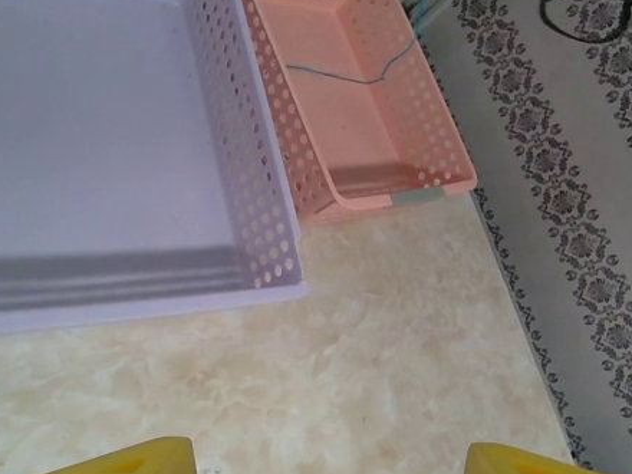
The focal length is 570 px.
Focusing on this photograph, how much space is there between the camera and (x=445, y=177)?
621 millimetres

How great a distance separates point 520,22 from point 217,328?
574 mm

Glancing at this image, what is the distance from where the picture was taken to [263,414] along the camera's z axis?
445 mm

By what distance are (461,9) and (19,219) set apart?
66.1 centimetres

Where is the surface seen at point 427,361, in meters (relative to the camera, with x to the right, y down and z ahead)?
(0.114, 0.127, 0.571)

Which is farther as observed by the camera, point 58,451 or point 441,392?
point 441,392

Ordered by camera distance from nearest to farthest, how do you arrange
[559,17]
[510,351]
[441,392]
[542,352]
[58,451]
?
[58,451] < [441,392] < [510,351] < [559,17] < [542,352]

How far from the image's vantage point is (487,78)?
30.96 inches

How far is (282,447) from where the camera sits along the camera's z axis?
0.443 m

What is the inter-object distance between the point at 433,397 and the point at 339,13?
0.461 metres

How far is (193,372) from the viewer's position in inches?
16.78

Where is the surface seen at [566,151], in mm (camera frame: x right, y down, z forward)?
(316, -107, 708)

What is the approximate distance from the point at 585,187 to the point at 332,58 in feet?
1.140

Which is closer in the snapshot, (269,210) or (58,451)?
(58,451)

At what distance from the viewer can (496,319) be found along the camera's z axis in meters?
0.662

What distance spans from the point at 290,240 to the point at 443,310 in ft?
0.838

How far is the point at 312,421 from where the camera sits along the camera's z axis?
0.468 meters

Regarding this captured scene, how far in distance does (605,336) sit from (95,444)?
59.6cm

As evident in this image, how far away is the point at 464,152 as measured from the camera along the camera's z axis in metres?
0.601

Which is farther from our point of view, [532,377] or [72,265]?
[532,377]

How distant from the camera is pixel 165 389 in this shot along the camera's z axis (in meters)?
0.409

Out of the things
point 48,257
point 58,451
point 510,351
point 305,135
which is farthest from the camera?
point 510,351

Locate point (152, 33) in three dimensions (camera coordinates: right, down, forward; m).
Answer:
(-0.148, -0.185, 0.525)
